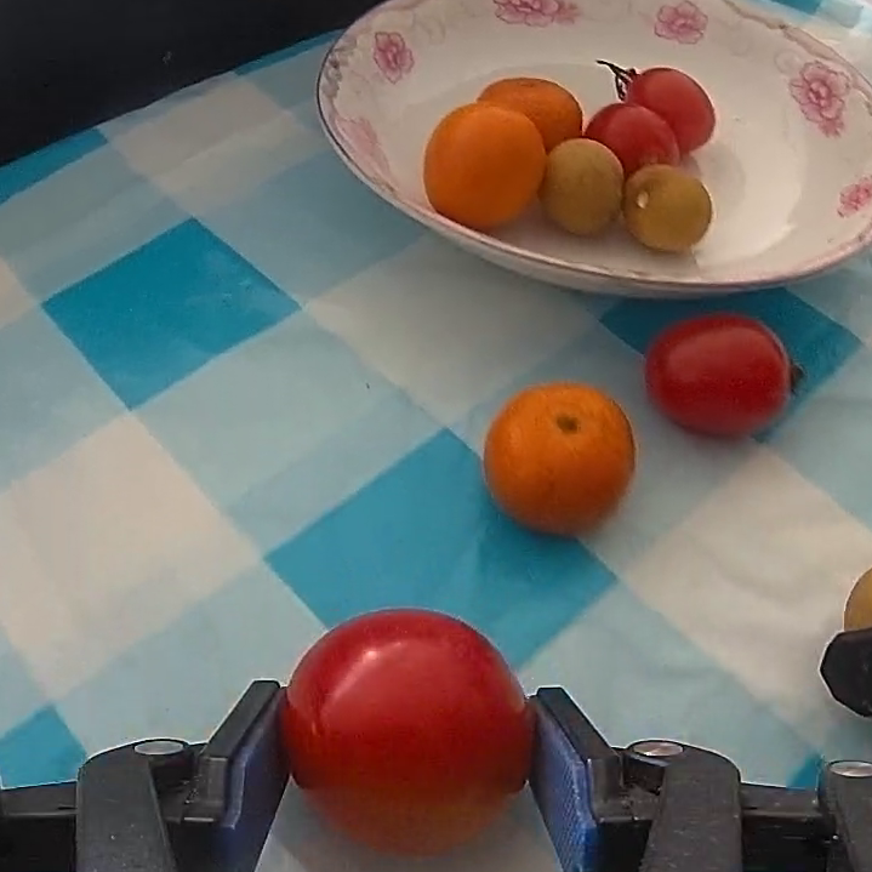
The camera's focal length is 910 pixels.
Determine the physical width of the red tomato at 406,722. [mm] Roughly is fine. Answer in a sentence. To grasp the red tomato at 406,722, the gripper must open about 39mm.
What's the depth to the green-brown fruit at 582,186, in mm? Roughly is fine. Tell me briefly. The depth at the green-brown fruit at 582,186 is 233mm.
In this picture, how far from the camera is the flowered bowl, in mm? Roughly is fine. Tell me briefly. The flowered bowl is at a depth of 268mm.
